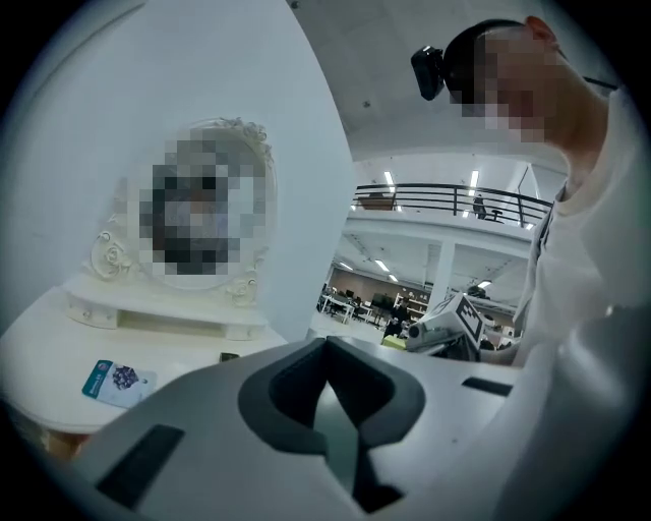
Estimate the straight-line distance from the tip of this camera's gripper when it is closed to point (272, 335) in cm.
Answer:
74.1

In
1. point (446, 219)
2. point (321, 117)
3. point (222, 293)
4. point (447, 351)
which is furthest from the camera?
point (446, 219)

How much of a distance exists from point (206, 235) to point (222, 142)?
372 mm

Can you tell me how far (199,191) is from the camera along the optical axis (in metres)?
0.44

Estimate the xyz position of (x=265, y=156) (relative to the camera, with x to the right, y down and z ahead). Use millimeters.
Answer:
(-250, -455, 572)

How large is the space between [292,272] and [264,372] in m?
0.83

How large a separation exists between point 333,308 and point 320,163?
574.1cm

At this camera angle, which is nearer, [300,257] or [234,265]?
[234,265]

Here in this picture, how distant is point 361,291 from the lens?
582.5 cm

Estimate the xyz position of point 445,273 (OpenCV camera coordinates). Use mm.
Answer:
(1884, 197, 2027)

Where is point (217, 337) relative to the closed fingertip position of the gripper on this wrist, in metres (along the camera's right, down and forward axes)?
(-0.416, 0.242, 0.376)

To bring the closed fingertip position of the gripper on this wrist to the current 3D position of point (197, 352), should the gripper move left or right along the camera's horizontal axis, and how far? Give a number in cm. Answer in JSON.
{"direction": "left", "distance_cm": 39.8}

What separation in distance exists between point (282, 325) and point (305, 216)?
66.7 cm

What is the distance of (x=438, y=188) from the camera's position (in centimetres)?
266.1

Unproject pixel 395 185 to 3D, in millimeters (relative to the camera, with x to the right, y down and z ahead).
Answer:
(1690, -1773, 3241)

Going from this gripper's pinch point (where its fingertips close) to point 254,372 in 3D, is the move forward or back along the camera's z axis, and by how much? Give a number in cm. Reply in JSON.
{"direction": "back", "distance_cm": 5.0}

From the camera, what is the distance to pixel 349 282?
585.7 centimetres

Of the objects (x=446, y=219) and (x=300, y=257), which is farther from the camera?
(x=446, y=219)

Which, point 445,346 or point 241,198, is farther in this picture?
point 241,198

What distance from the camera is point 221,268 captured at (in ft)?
1.84

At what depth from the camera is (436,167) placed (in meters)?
3.50

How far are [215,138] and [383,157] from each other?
475.2 centimetres

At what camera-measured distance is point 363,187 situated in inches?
146.23

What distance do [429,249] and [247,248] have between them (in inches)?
138.17

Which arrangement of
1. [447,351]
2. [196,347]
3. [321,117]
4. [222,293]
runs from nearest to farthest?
[447,351] → [196,347] → [222,293] → [321,117]

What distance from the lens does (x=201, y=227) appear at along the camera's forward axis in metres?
0.48

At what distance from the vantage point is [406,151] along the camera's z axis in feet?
10.90
